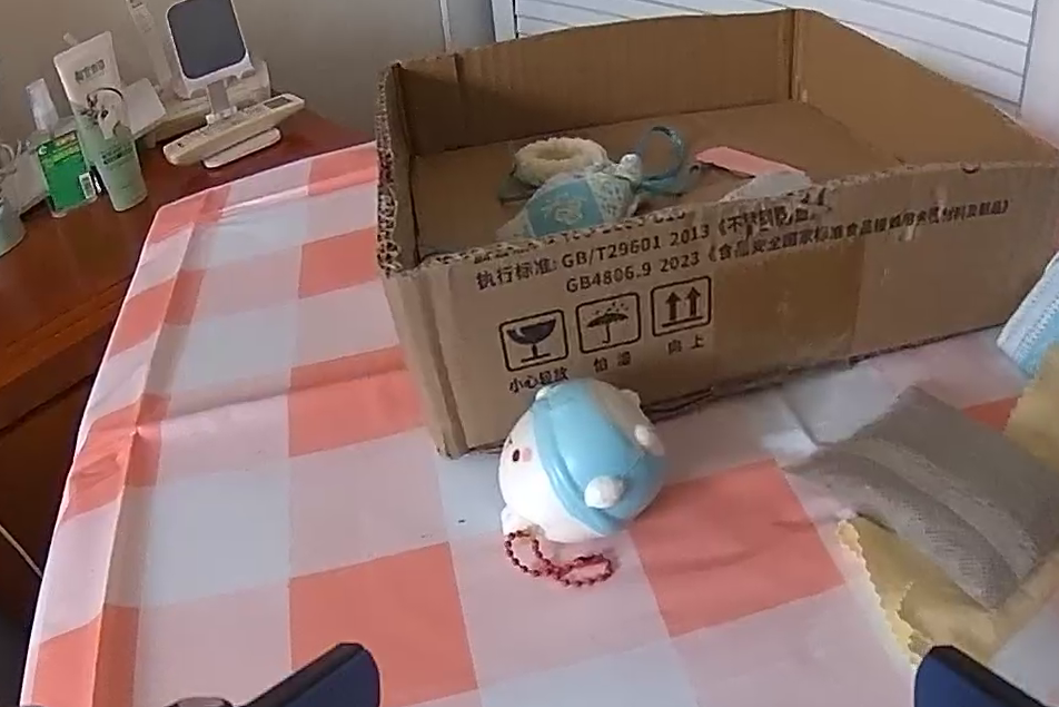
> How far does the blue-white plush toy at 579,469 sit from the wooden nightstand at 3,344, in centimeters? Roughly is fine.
about 51 centimeters
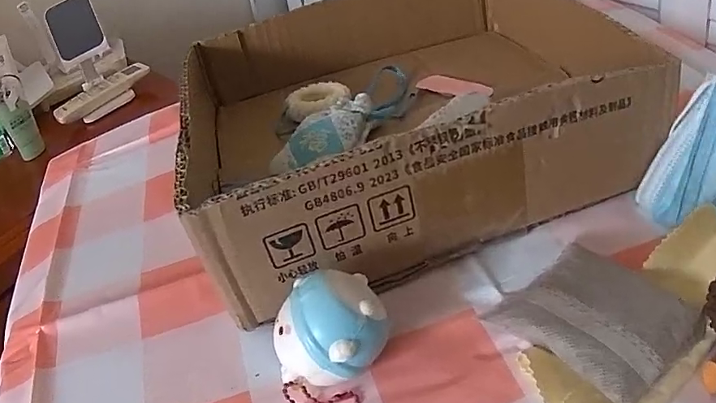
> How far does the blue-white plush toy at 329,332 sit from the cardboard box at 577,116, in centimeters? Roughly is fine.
about 15 centimeters
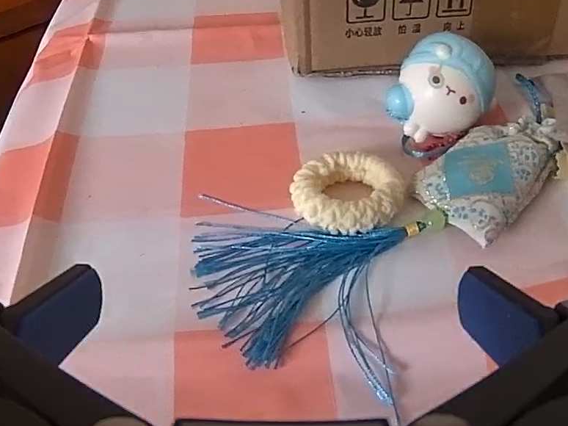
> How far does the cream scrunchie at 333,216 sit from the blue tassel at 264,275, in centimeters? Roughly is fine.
about 4 centimeters
